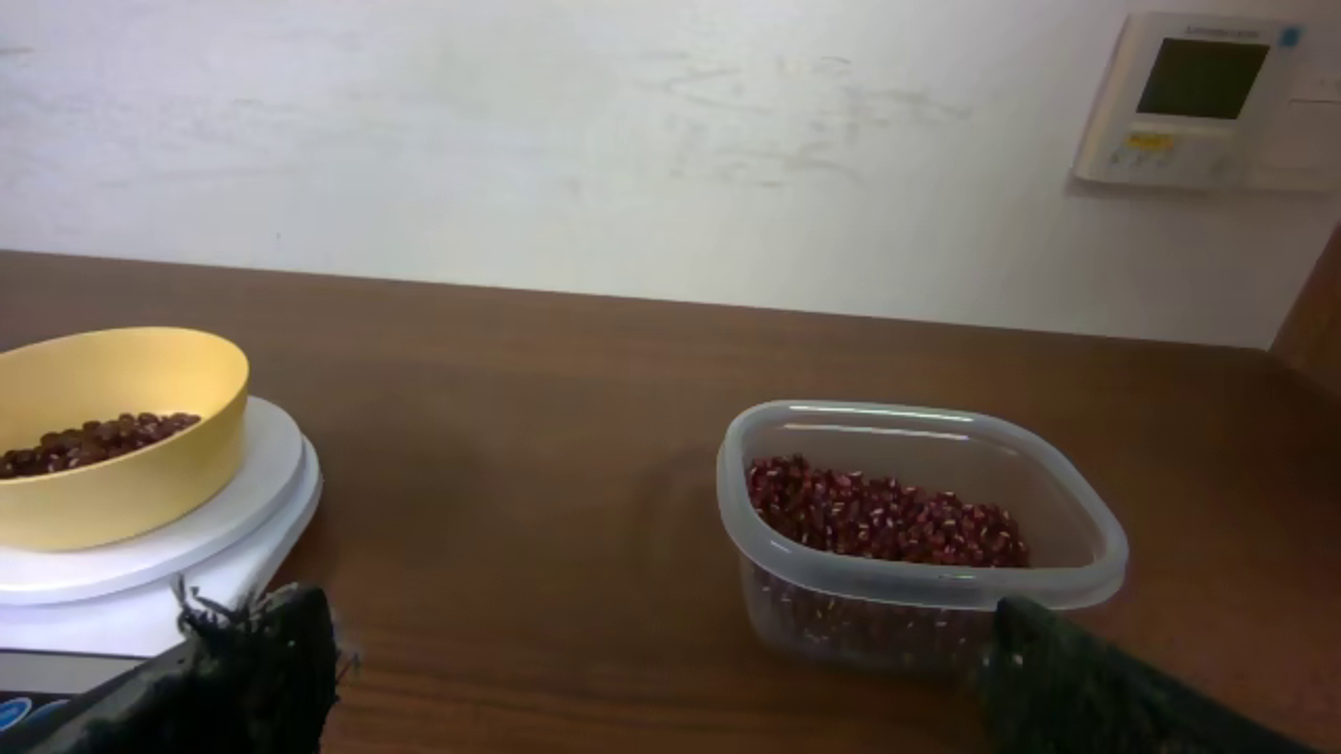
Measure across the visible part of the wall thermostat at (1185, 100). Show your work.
Real size ≈ 13.9 cm
Edge pixels: (1101, 94), (1279, 107)
Size in the image = sqrt((1279 - 1101)^2 + (107 - 94)^2) = 178 px
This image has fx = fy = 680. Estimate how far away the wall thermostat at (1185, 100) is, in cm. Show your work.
Depth = focal length * real size / size in the image = 680 * 13.9 / 178 = 53.1 cm
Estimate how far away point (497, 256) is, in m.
0.617
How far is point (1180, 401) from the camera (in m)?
0.539
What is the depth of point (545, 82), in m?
0.543
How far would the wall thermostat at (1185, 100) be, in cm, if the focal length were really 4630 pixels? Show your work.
Depth = focal length * real size / size in the image = 4630 * 13.9 / 178 = 361.6 cm
